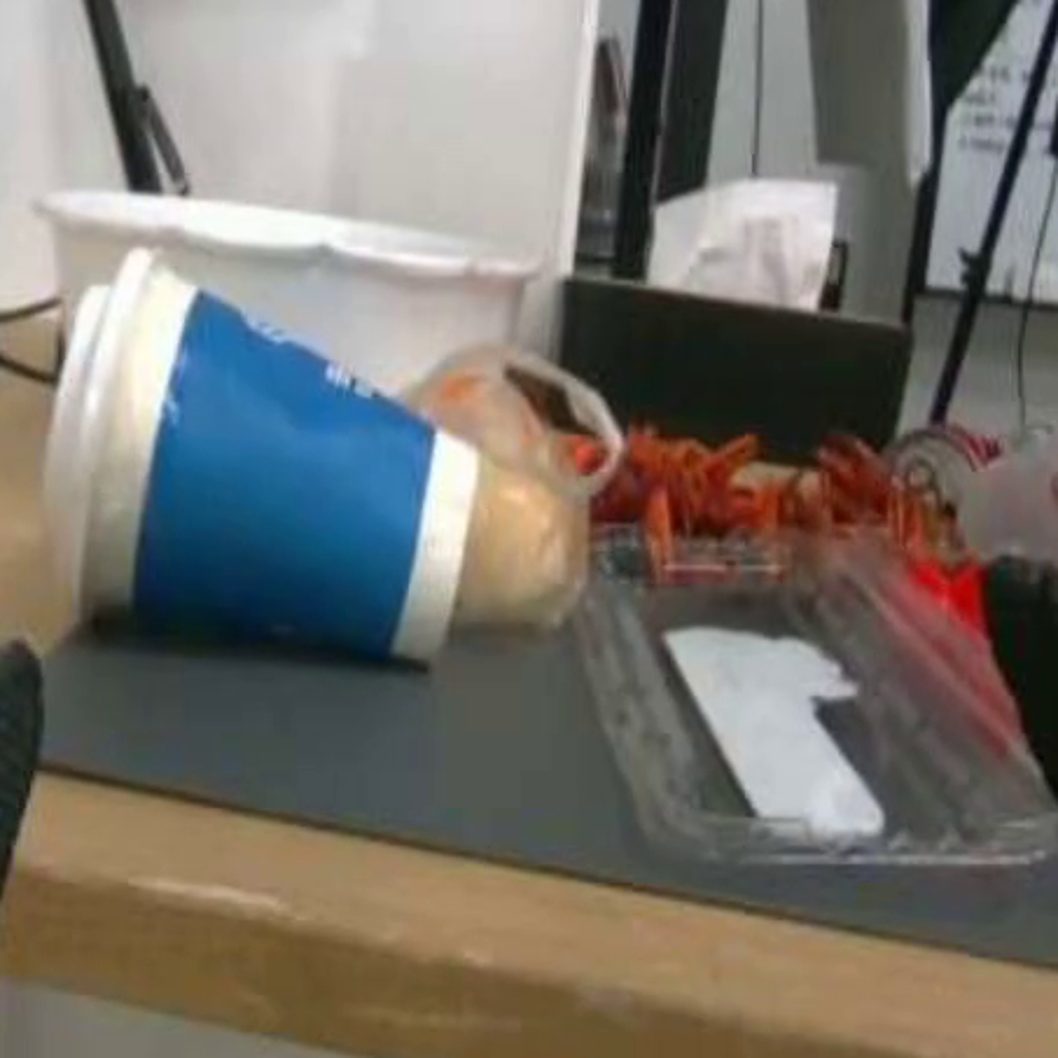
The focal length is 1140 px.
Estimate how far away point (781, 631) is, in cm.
39.5
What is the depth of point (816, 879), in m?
0.269
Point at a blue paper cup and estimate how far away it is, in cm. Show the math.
Location: (241, 489)
Edges: (54, 421), (470, 498)
Size in pixels = √((470 - 54)² + (498 - 421)²) = 423 px
True size ≈ 12.2 cm
Depth = focal length × true size / size in pixels = 1140 × 12.2 / 423 = 32.9 cm
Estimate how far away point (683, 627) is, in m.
0.402
